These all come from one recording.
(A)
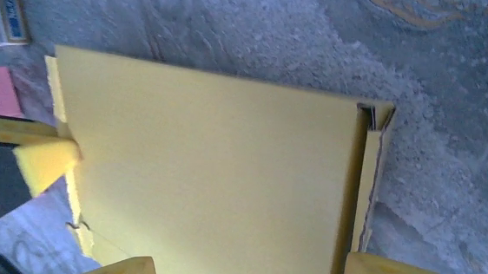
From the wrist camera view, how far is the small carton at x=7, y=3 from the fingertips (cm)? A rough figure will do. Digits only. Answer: 30
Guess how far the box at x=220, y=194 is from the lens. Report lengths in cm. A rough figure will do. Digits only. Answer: 16
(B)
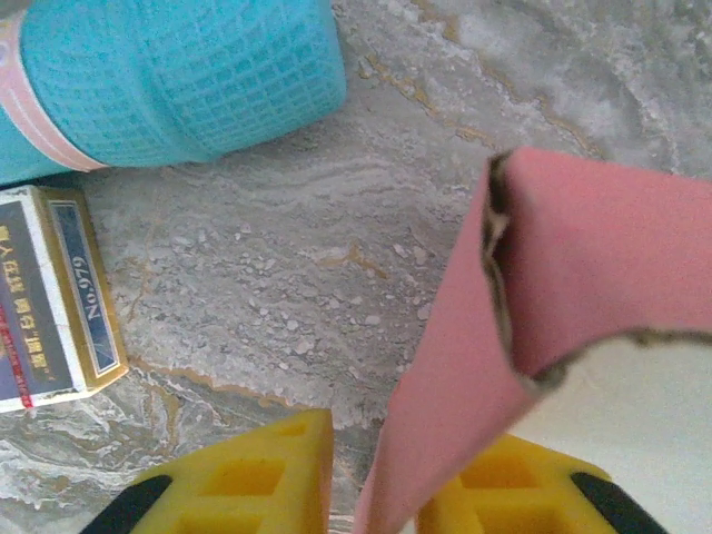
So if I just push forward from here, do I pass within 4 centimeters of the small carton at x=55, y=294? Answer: nope
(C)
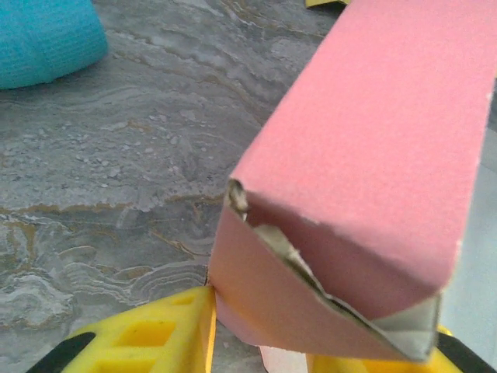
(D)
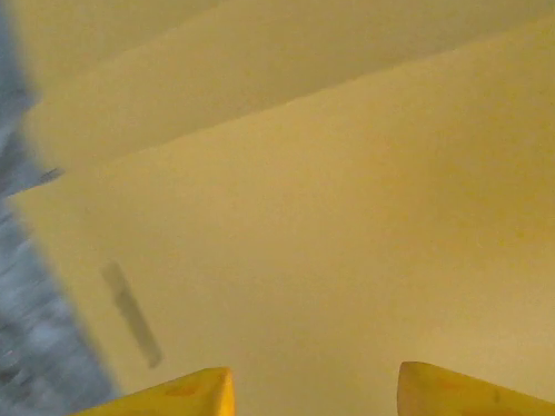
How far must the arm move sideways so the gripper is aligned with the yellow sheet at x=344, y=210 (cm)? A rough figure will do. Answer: right 1
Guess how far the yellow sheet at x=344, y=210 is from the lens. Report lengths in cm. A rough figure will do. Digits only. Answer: 15
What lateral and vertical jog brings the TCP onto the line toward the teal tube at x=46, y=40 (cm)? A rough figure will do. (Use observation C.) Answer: left 10 / up 7
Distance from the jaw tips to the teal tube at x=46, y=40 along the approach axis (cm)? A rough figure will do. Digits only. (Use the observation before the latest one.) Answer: 9
